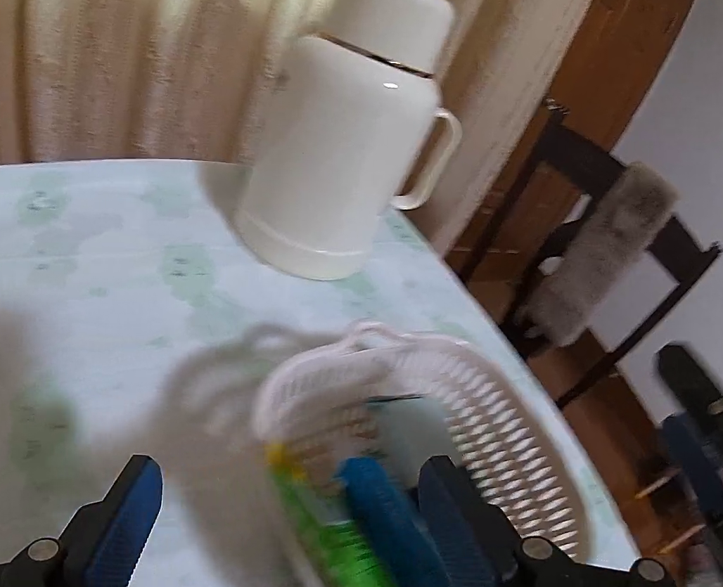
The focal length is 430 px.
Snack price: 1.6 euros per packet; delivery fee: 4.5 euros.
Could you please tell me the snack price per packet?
1.6 euros
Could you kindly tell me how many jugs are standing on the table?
One
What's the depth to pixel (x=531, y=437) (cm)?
It's 23.2 cm away.
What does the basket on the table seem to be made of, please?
Plastic
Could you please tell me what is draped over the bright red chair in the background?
The chair is dark, with a fluffy greyish-brown cover.
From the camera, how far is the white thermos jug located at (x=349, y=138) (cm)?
About 29.1 cm.
